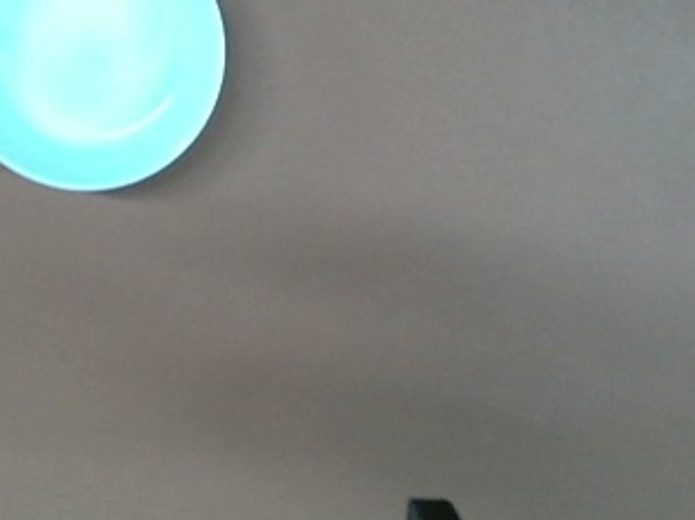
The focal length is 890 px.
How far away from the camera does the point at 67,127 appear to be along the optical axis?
0.40 m

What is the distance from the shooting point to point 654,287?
1.589ft

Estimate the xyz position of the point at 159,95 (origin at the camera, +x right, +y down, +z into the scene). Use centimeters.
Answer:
(-8.6, -7.6, 39.7)

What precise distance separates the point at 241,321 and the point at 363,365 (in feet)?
0.22

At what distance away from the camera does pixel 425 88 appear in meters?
0.43

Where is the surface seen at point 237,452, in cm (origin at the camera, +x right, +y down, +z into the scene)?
(-5.8, 10.0, 46.5)

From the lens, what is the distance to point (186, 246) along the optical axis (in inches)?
17.02

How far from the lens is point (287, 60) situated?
41.9 centimetres

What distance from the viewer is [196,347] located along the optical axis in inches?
17.57

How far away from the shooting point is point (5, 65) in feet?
1.24

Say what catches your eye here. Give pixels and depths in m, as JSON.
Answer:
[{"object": "blue bowl", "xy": [86, 49], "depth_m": 0.390}]

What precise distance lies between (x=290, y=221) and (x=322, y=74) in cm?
7.3

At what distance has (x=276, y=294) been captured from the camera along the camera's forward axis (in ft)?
1.47

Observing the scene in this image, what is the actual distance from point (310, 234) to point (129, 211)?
9.0 cm

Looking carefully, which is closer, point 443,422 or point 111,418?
point 111,418

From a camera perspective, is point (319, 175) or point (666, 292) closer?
point (319, 175)

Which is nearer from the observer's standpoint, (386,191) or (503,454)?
(386,191)
